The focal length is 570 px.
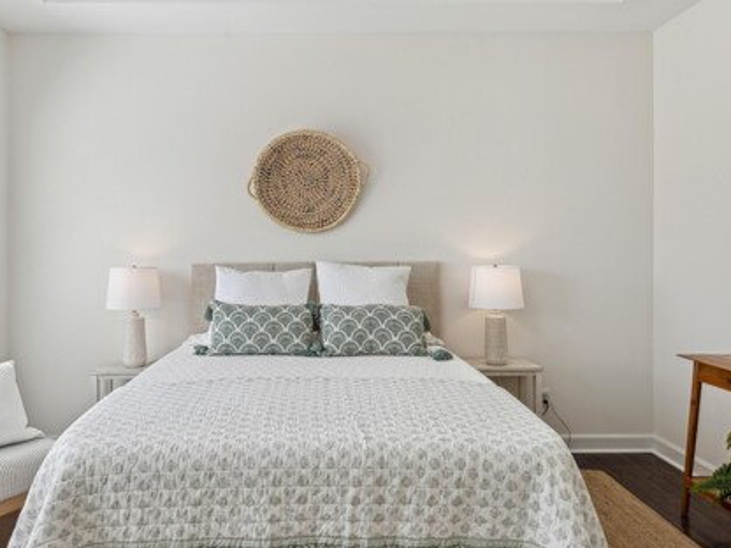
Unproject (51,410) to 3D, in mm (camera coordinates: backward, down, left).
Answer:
(-3571, 903, 2080)

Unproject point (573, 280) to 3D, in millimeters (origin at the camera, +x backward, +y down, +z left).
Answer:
(-3928, 37, -1367)

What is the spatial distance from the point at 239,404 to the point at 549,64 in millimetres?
3058

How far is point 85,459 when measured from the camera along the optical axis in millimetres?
1669

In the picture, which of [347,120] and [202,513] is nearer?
[202,513]

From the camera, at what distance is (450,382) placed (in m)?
2.52

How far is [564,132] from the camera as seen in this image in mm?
3879

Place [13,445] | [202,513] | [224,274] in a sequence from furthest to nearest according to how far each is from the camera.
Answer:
[224,274]
[13,445]
[202,513]

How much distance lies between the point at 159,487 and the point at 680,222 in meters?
3.42

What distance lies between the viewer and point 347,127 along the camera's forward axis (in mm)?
3724

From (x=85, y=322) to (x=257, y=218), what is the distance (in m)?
1.33

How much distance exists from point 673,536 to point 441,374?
4.25 ft

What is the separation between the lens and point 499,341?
3.58 metres

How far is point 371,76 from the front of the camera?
3.72 meters

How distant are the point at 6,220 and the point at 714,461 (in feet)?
14.9

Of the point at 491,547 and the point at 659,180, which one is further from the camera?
the point at 659,180

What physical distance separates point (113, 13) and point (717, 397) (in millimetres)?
4143

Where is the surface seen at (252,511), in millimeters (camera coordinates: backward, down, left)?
(-1724, 730, 352)

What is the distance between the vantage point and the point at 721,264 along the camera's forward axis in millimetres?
3393

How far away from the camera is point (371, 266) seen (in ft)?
12.1

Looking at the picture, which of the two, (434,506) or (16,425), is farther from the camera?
(16,425)

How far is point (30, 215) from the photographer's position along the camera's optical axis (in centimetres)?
351

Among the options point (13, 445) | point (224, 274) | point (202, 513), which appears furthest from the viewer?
point (224, 274)
